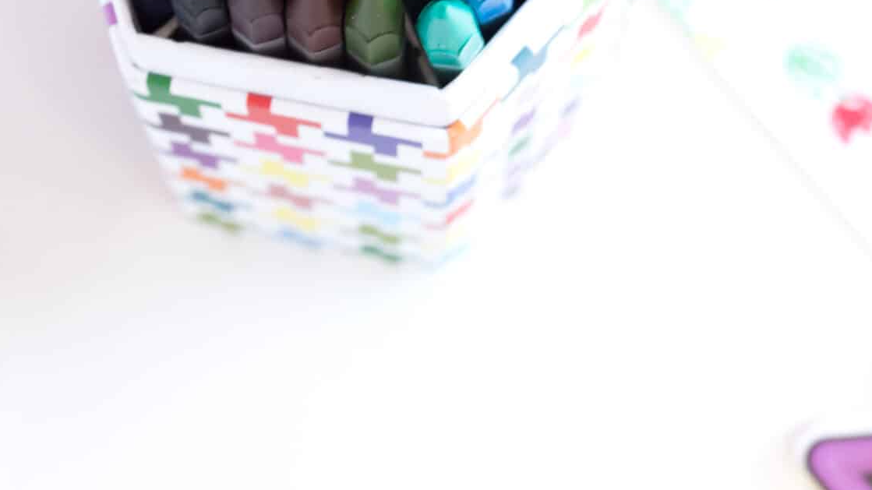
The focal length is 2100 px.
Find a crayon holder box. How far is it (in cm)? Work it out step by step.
Pixel: (361, 118)
Opposite edges: (139, 112), (624, 11)
Apparent size = sqrt((624 - 139)**2 + (112 - 11)**2) = 495 px
Actual size ~ 9.2 cm
Depth = focal length * actual size / apparent size = 2100 * 9.2 / 495 = 39.0 cm
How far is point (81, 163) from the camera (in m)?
0.466
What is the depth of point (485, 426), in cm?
44.1
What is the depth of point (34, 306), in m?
0.452
